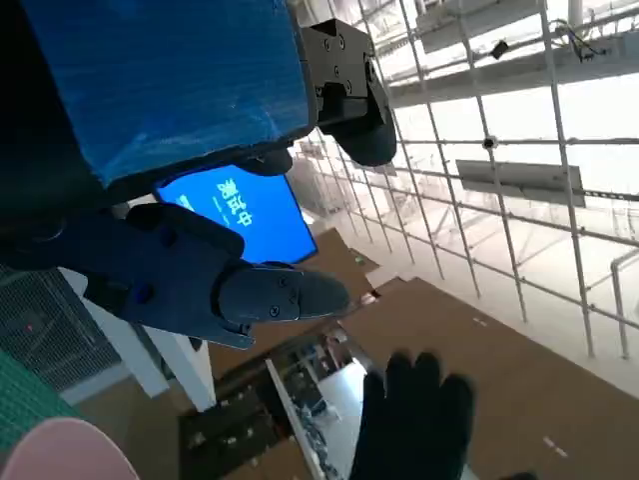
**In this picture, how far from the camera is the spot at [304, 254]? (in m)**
1.288 m

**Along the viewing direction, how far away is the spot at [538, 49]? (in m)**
2.387 m

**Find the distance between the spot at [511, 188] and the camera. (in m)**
3.155 m

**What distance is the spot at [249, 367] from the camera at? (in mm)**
3125 mm

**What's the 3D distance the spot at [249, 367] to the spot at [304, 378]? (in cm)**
46.6 cm

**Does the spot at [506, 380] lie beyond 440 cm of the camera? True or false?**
False

